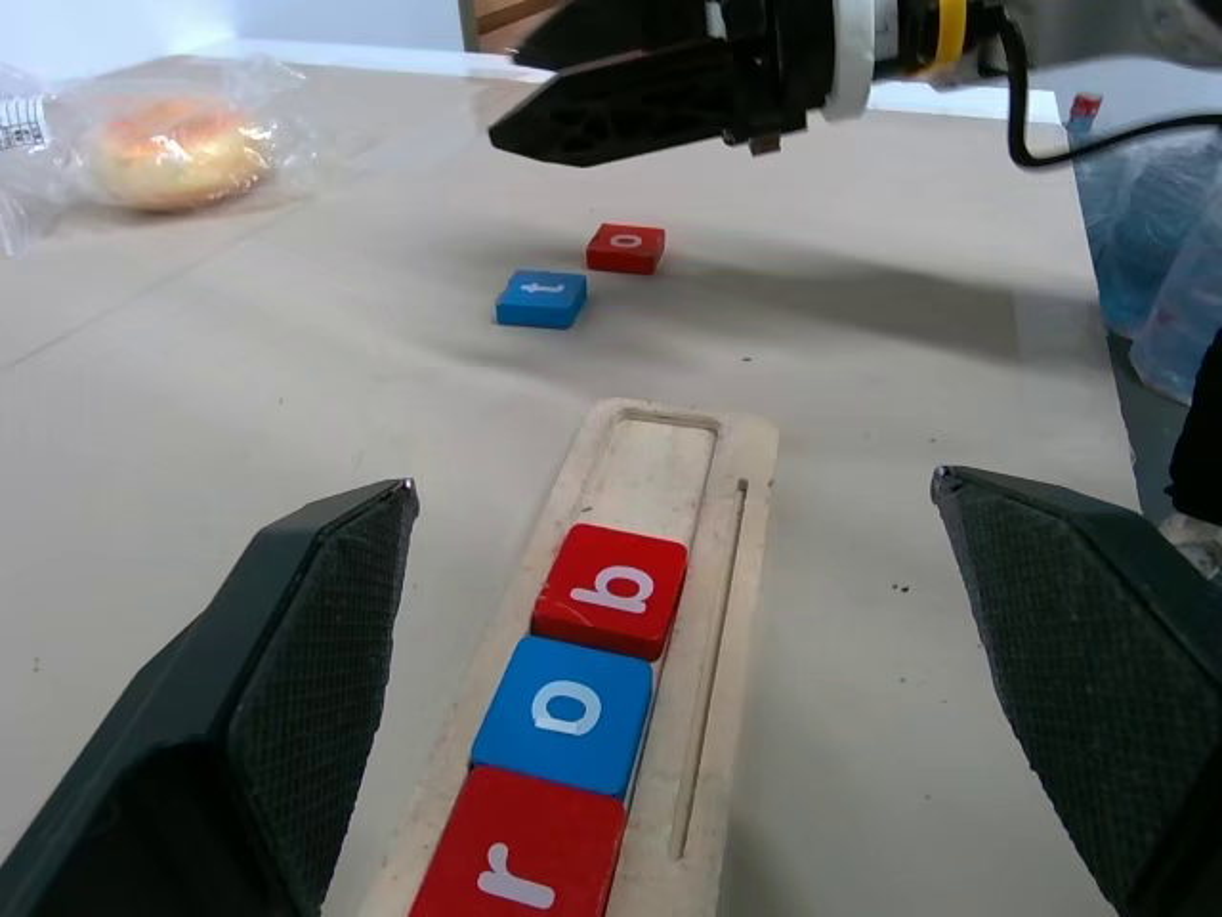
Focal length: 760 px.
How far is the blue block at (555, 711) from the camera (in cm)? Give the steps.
True size ≈ 2.7 cm
Opposite edges: (495, 697), (642, 732)
Apparent size = √((642 − 495)² + (732 − 697)²) = 151 px
Depth = focal length × true size ÷ apparent size = 760 × 2.7 ÷ 151 = 13.6 cm
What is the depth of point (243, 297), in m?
0.293
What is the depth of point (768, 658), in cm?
15.6
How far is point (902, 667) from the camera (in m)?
0.154
